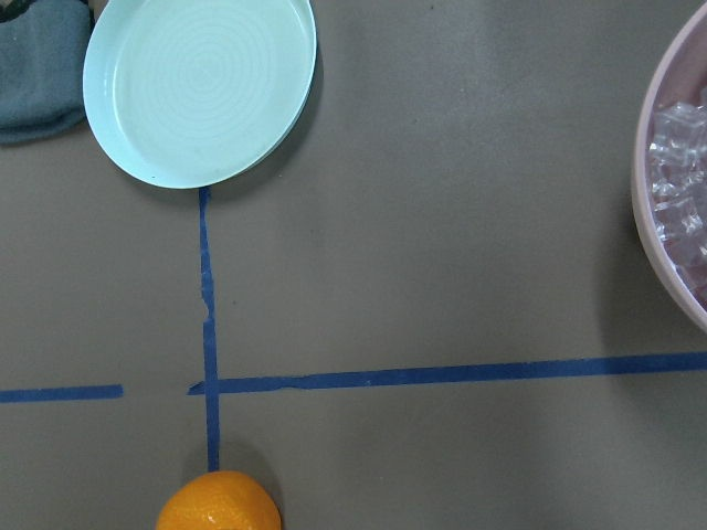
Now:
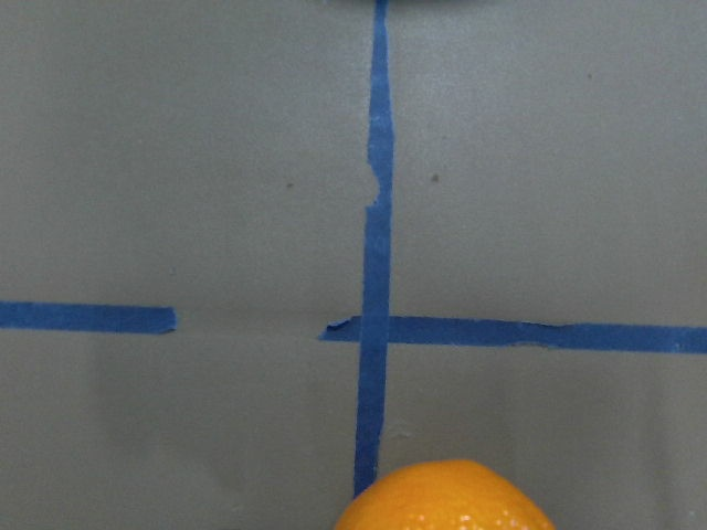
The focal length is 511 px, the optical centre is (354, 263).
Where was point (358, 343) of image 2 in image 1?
[204, 395]
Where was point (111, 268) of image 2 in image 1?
[92, 367]
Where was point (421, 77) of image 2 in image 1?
[224, 247]
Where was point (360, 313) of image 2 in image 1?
[204, 379]
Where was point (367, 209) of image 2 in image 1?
[203, 323]
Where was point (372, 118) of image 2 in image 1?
[202, 273]
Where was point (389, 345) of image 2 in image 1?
[219, 395]
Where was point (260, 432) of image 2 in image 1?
[163, 443]
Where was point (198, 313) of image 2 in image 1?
[131, 385]
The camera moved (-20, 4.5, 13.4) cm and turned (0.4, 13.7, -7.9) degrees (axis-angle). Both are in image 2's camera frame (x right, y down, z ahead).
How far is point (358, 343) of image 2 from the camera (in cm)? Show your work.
In image 1: (204, 395)
Lens distortion: small
Without the rotation = (204, 395) rotated by (-0.4, -13.7, 7.9) degrees = (38, 381)
Shift in x = 38 - 358 = -320 px
Pixels from centre = 38 - 354 = -316 px
Depth = (focal length * move right - pixels from centre * move ahead) / shift = (511 * (-20) - (-316) * 13.4) / (-320) = (-10220 - (-4234.4)) / (-320) = -5985.6 / (-320) = 18.7 cm
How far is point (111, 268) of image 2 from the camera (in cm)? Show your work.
In image 1: (92, 367)
Lens distortion: small
Without the rotation = (92, 367) rotated by (-0.4, -13.7, 7.9) degrees = (-103, 337)
Shift in x = -103 - 111 = -214 px
Pixels from centre = -103 - 354 = -457 px
Depth = (focal length * move right - pixels from centre * move ahead) / shift = (511 * (-20) - (-457) * 13.4) / (-214) = (-10220 - (-6123.8)) / (-214) = -4096.2 / (-214) = 19.1 cm
